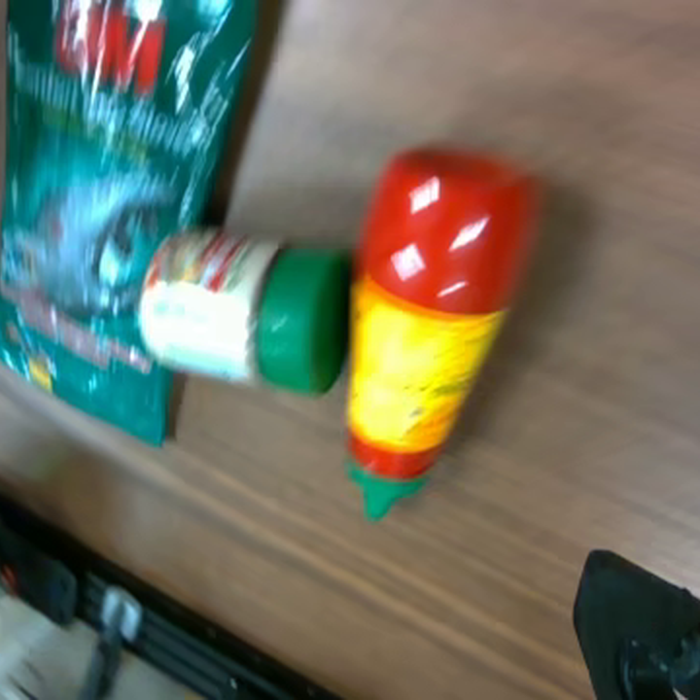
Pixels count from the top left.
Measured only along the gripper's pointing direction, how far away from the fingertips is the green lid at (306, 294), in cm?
16.7 centimetres or so.

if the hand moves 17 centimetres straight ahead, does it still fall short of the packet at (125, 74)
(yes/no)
yes

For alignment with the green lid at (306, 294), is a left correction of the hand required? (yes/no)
no

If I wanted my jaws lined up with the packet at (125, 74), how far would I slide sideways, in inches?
Roughly 2.8 inches to the left.

